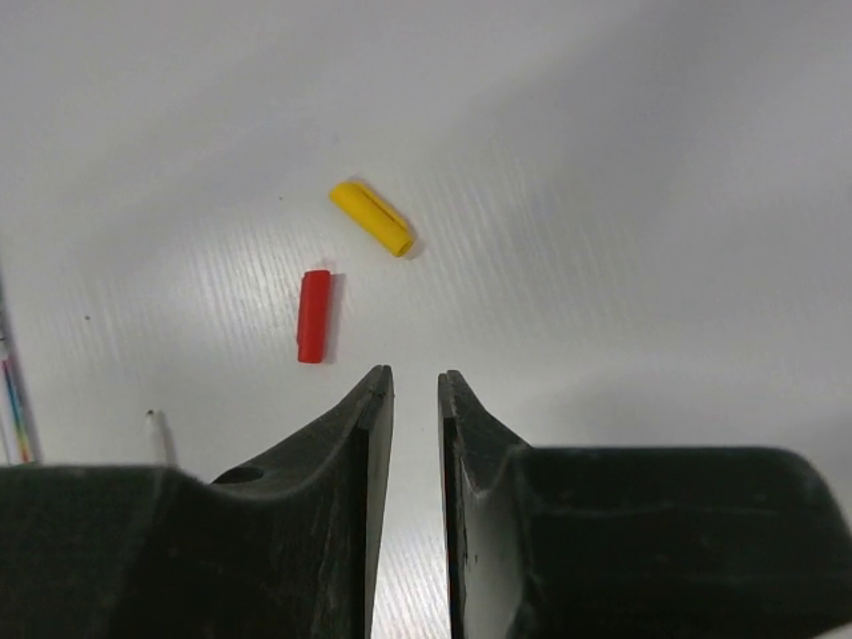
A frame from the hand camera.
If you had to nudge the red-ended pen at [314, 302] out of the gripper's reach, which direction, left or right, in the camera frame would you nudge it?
left
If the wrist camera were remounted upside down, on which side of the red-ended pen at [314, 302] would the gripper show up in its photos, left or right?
left
